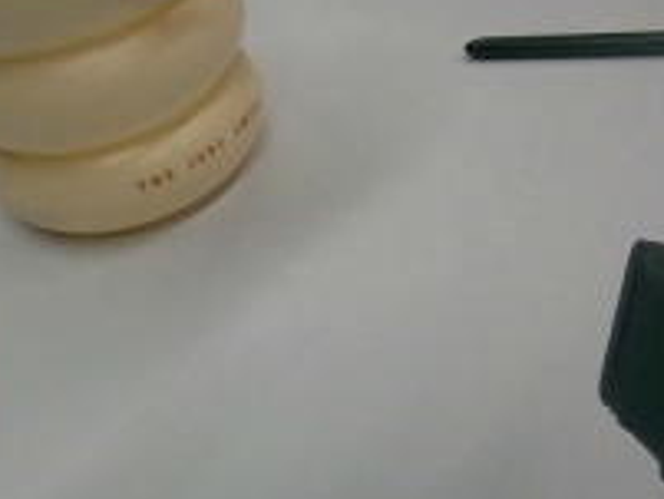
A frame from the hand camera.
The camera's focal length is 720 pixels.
1. Which one is less deep in the scene, point <64, 223> or point <652, 427>? Tell me briefly.
Point <652, 427> is nearer.
2. Between point <44, 398> and point <619, 71>, what's closest to the camera? Tell me briefly.
Point <44, 398> is nearer.
3. Distance from point <64, 223> to point <566, 285>? Tell me briefly.
The distance is about 14.8 cm.
